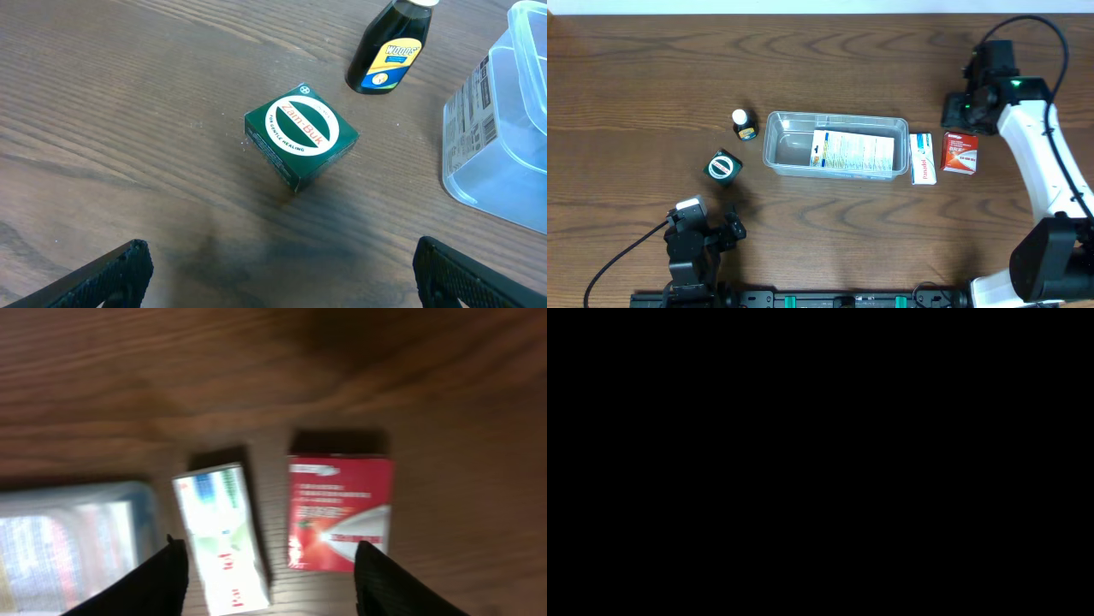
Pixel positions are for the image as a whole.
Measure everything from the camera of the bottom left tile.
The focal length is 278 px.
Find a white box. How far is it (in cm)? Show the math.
Pixel: (220, 534)
Endpoints: (192, 547), (254, 534)
Apparent size = √((254 − 192)² + (547 − 534)²) = 63 px
Real size ≈ 5.1 cm
Distance from the camera = focal length × real size ÷ apparent size = 278 × 5.1 ÷ 63 = 22.5 cm
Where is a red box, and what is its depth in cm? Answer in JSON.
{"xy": [339, 511], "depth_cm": 19.8}
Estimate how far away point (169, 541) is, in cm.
24.3
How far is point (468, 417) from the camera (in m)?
0.211
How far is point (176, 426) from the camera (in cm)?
23.0
